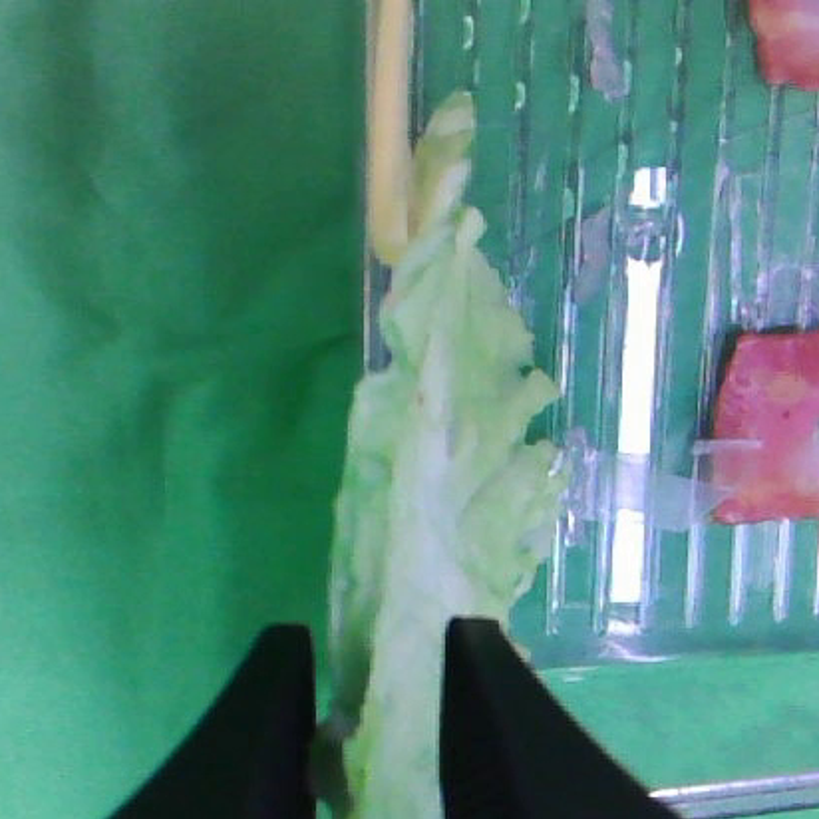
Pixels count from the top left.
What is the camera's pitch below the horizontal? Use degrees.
74 degrees
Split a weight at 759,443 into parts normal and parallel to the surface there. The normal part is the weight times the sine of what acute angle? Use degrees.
81 degrees
